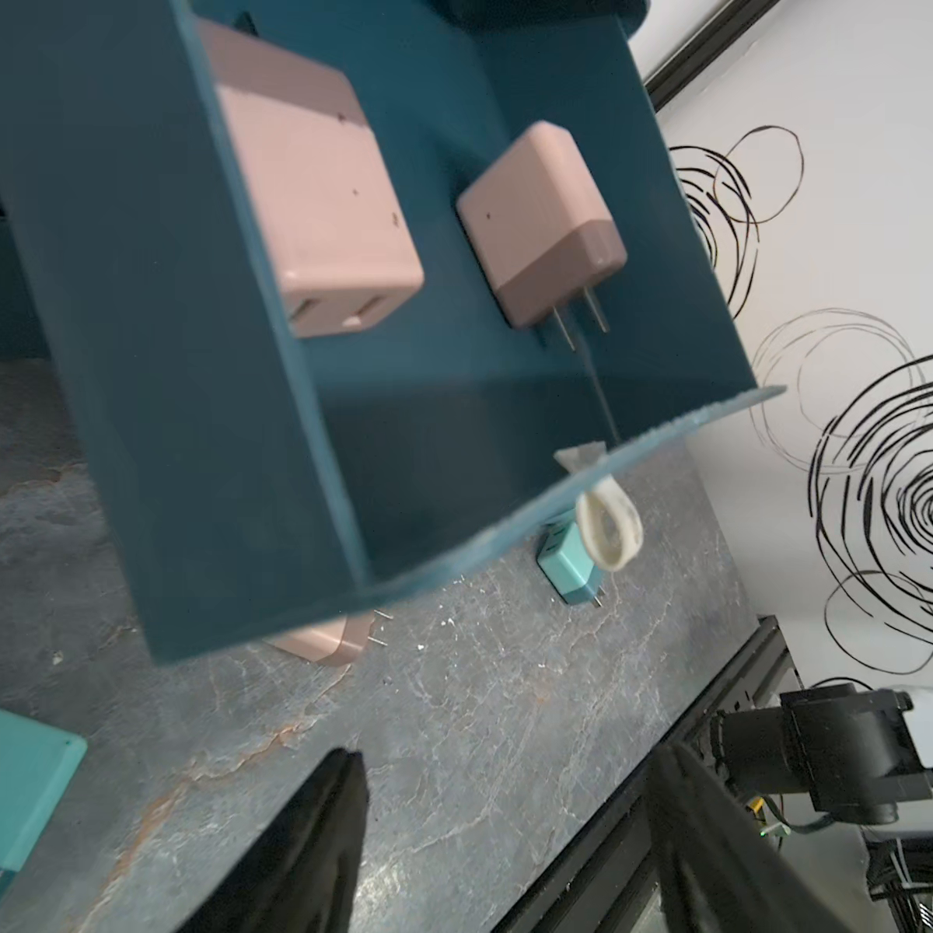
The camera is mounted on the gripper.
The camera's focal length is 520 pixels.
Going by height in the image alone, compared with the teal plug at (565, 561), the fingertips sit lower.
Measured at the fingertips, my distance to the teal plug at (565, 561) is 28.8 centimeters.
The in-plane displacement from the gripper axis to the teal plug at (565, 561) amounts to 4.4 centimeters right and 13.8 centimeters down.
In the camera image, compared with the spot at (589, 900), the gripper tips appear higher.
